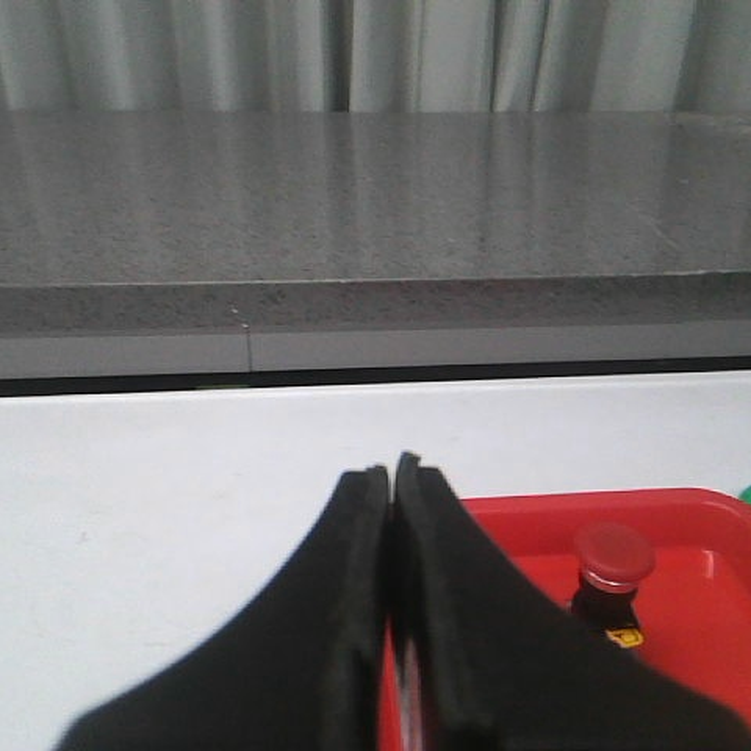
To hide the part of the red tray at x=740, y=625, which half of the photo should you cover, the left or right? Answer: right
Between the red button at x=615, y=554 and the image centre, which has the larger pixel x-coordinate, the centre or the object? Answer: the object
